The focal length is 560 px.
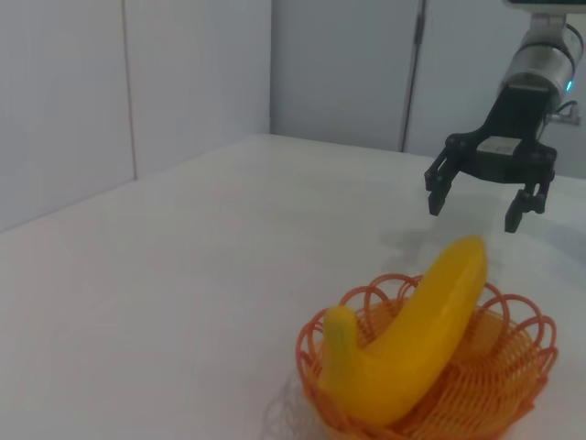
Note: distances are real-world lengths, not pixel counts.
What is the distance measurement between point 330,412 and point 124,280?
25.4cm

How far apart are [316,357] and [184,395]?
8.2 cm

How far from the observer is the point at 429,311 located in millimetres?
337

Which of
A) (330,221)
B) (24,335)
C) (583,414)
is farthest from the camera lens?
(330,221)

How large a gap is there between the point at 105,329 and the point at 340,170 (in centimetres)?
46.8

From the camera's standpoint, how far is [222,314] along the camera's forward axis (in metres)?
0.416

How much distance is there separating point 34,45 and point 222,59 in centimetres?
34.4

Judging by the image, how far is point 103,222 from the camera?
0.577m

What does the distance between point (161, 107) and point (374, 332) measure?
1.578ft

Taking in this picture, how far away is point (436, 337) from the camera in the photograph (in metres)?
0.318

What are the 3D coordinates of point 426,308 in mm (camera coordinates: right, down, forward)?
(84, 52, 339)

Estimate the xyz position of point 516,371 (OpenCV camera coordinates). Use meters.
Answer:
(0.133, 0.086, 0.325)

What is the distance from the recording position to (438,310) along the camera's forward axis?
339 millimetres

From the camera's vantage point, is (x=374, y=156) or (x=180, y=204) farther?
(x=374, y=156)

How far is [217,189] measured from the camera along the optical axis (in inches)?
27.15

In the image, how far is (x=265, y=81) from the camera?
0.972 meters

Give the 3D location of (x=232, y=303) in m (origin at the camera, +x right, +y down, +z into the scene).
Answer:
(-0.042, 0.063, 0.431)

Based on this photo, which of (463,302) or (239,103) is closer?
(463,302)

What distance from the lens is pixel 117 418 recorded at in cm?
31.1

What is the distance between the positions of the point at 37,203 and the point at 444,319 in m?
0.427

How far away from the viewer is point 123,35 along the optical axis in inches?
25.06

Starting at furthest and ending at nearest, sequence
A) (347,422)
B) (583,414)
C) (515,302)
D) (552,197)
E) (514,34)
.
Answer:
(514,34), (552,197), (515,302), (583,414), (347,422)

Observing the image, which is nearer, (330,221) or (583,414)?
(583,414)
